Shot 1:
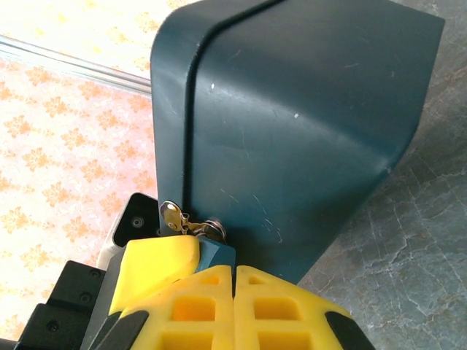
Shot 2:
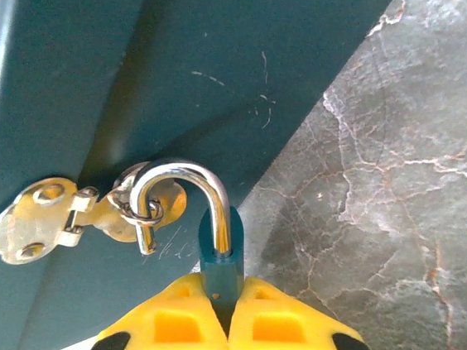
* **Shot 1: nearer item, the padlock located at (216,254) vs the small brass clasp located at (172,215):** padlock
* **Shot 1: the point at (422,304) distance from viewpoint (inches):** 6
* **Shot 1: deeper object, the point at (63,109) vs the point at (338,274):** point at (63,109)
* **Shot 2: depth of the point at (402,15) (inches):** 3
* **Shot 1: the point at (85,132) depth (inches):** 28
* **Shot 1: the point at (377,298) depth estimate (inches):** 7
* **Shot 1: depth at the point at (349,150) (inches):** 3
